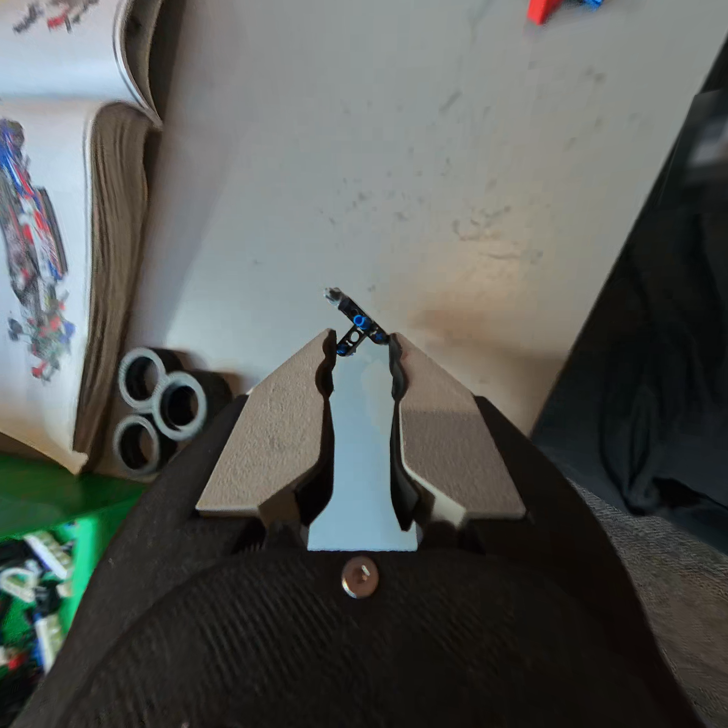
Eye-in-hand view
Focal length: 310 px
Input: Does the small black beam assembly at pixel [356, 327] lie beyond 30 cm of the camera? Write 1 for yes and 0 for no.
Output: 0
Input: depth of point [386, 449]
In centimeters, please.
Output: 17.2 cm.
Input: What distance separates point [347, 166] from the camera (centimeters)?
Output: 18.0 cm.
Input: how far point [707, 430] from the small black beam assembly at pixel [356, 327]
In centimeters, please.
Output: 25.5 cm.
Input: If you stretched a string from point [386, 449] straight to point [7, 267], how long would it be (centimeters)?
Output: 32.6 cm.
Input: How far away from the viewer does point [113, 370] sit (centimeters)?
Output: 22.7 cm.
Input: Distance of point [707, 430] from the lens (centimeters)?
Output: 20.9 cm.
